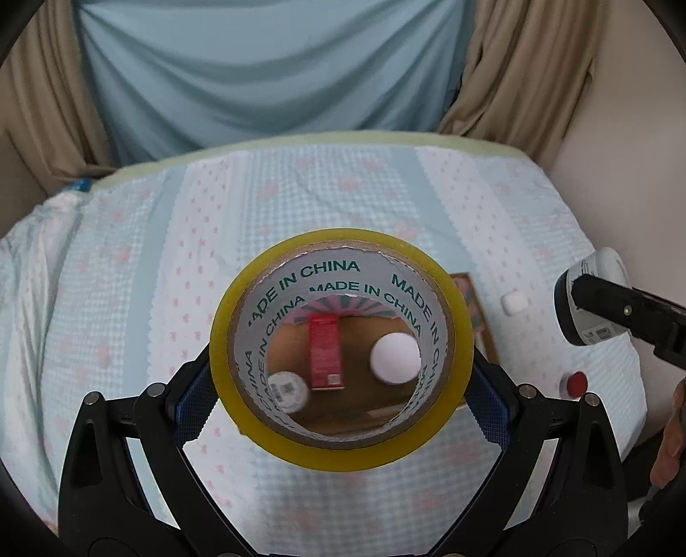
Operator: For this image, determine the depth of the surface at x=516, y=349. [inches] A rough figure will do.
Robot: 15
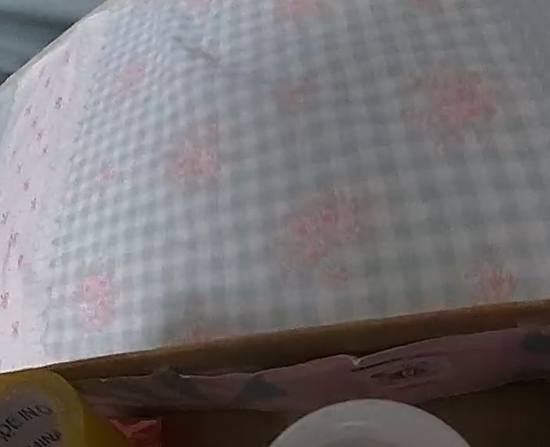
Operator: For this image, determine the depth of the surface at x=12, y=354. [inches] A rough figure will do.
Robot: 13
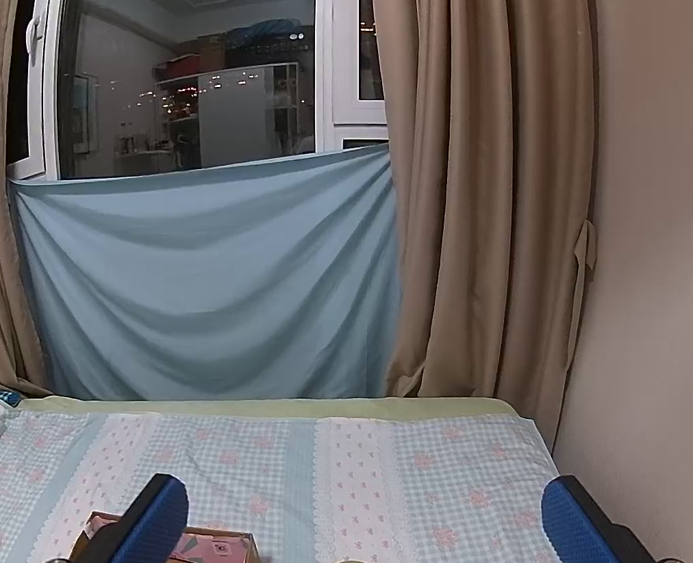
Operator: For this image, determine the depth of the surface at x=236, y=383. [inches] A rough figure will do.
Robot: 48
